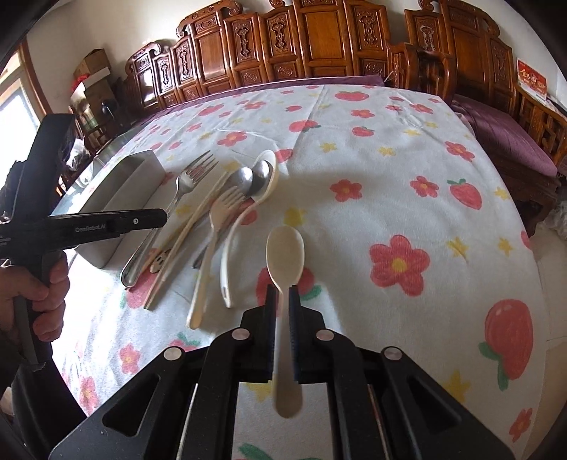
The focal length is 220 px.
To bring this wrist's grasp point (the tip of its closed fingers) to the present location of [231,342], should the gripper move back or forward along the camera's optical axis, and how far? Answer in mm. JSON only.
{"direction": "back", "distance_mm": 57}

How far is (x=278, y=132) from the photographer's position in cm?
33.2

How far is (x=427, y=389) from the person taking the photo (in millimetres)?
44

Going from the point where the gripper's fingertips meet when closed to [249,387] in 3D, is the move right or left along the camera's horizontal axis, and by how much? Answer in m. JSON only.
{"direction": "left", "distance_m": 0.025}

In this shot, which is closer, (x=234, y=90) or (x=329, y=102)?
(x=329, y=102)

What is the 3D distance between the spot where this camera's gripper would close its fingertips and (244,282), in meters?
0.064

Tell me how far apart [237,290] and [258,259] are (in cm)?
3.4

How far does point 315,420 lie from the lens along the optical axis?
0.108 meters

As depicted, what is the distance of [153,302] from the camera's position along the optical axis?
7.43 inches

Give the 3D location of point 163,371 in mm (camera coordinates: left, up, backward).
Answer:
(39, -44, -55)

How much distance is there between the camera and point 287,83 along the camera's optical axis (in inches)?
35.49

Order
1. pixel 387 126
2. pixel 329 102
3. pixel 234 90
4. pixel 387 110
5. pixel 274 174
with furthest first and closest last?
pixel 234 90
pixel 329 102
pixel 387 110
pixel 387 126
pixel 274 174

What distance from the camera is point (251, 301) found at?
17.2 centimetres

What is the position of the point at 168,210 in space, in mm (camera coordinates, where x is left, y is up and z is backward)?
(127, 31, -219)

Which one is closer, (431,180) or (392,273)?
(392,273)

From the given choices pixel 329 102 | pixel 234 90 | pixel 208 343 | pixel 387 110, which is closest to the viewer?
pixel 208 343

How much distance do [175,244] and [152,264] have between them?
0.041 m

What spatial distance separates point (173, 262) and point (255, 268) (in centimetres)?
9.6

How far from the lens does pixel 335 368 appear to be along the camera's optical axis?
0.061m

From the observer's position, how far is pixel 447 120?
293 mm

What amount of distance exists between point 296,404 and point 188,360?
96 mm

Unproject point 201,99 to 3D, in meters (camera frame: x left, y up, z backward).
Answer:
(0.508, 0.882, -1.108)

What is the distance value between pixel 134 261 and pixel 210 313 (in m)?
0.099

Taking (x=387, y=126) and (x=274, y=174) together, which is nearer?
(x=274, y=174)

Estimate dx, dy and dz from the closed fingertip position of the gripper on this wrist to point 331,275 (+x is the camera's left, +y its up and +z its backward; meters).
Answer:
(-0.038, 0.007, -0.042)

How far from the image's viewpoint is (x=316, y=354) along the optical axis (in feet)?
0.236

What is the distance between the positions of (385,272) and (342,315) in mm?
50
